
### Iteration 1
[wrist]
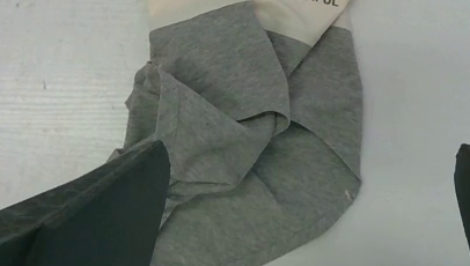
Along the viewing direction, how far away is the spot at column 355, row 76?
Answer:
0.350 meters

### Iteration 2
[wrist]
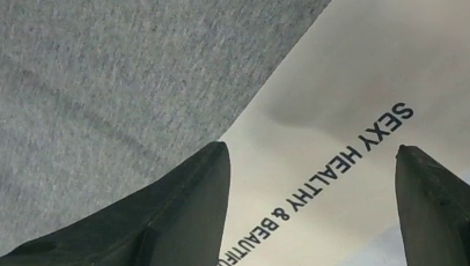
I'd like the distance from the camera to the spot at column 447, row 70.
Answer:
0.143 meters
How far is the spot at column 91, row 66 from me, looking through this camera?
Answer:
0.188 meters

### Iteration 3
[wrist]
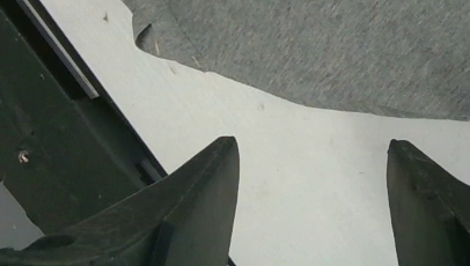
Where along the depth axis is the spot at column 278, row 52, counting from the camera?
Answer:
0.252 meters
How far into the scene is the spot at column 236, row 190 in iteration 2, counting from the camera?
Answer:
0.204 meters
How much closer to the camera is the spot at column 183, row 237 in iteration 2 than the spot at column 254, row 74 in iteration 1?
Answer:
0.227 meters
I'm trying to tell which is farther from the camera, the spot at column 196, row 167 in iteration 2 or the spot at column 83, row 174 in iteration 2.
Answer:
The spot at column 83, row 174 in iteration 2
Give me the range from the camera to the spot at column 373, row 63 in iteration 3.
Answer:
0.228 meters
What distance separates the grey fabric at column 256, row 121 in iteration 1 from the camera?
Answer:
0.316 meters
